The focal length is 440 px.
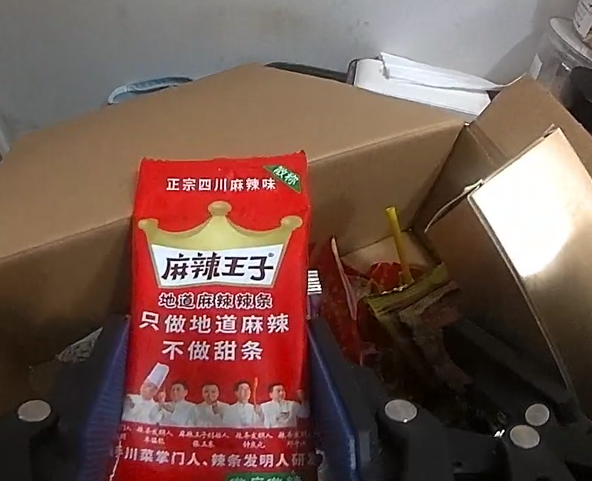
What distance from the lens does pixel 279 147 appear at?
17.3cm

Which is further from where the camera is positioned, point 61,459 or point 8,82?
point 8,82

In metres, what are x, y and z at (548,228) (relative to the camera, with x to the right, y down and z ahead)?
(0.075, -0.002, 0.113)

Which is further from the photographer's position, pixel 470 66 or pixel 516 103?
pixel 470 66

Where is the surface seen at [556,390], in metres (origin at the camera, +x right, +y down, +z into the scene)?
(0.072, 0.040, 0.098)

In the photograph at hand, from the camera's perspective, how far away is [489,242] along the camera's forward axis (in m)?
0.117

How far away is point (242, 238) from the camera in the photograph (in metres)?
0.128

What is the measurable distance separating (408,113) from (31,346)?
0.204 meters

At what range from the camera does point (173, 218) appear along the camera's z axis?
5.10 inches

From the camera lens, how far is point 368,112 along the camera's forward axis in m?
0.206

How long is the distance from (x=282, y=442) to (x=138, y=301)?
5.4 cm

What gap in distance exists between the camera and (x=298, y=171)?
0.474ft

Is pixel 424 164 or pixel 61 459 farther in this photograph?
pixel 424 164

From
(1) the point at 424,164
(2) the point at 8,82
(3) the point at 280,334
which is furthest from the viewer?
(2) the point at 8,82

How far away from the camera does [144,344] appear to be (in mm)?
107

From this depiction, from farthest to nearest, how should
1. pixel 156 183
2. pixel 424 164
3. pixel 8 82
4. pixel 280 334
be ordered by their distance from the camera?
pixel 8 82, pixel 424 164, pixel 156 183, pixel 280 334

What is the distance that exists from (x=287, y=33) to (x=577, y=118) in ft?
0.850

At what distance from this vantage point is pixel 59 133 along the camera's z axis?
0.882 ft

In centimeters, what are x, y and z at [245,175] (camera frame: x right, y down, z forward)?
(-1.6, -2.1, 14.1)

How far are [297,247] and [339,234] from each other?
0.083 meters

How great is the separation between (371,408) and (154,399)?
0.173 feet

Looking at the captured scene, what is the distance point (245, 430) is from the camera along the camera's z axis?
100 mm

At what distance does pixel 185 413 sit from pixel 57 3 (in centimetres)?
45.8
